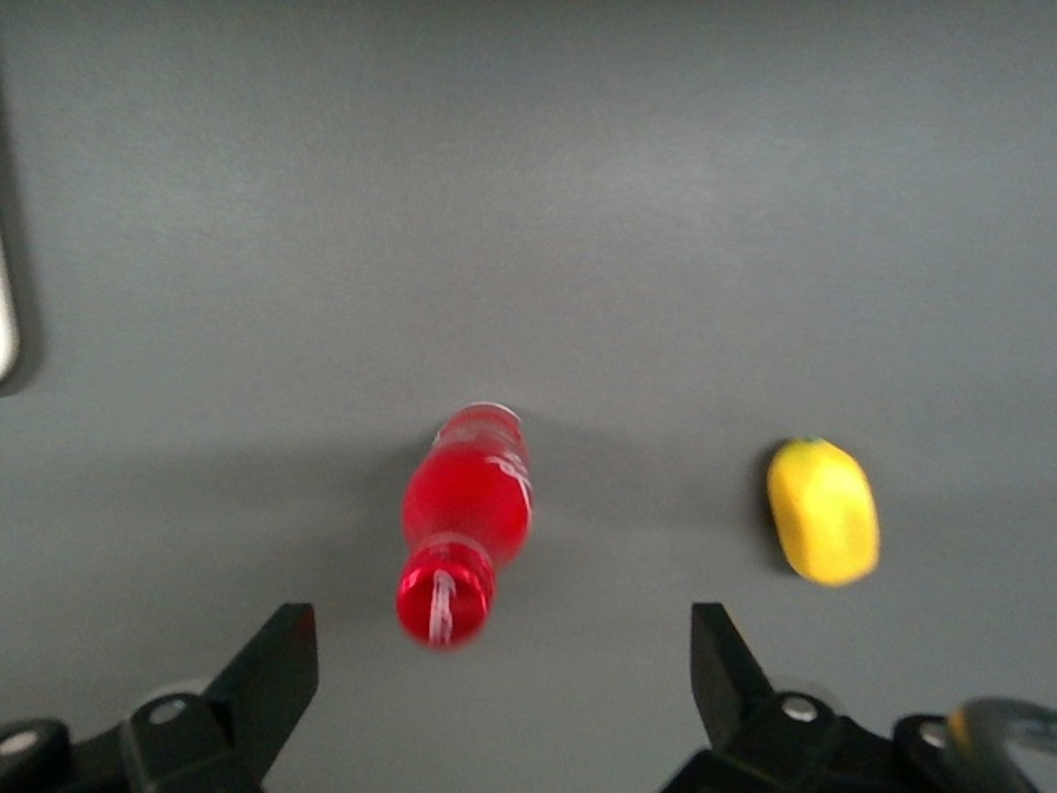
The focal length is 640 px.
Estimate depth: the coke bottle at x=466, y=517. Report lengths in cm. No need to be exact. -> Depth: 22 cm.
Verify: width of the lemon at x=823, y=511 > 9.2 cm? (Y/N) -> N
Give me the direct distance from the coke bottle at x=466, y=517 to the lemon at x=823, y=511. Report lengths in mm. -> Around 209 mm.
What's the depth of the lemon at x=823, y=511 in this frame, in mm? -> About 330 mm.
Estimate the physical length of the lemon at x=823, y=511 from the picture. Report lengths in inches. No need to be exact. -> Estimated 3 in.
